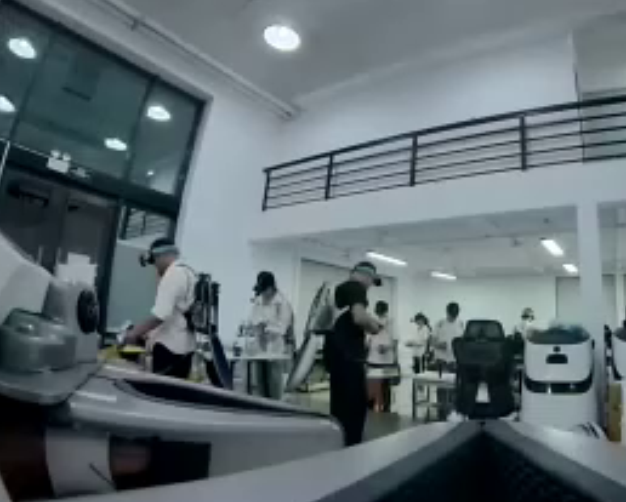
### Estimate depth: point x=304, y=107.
Roughly 657.9 cm from the viewpoint.

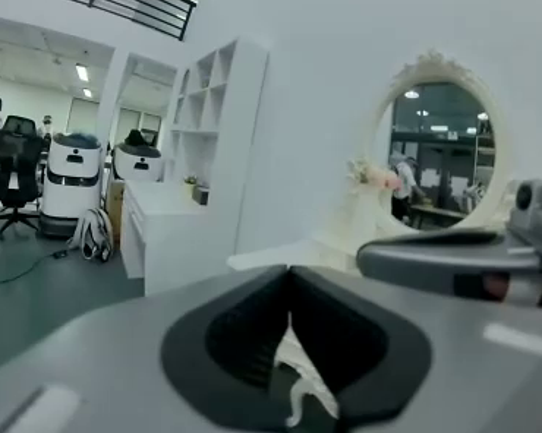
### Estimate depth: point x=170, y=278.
Roughly 124.9 cm from the viewpoint.

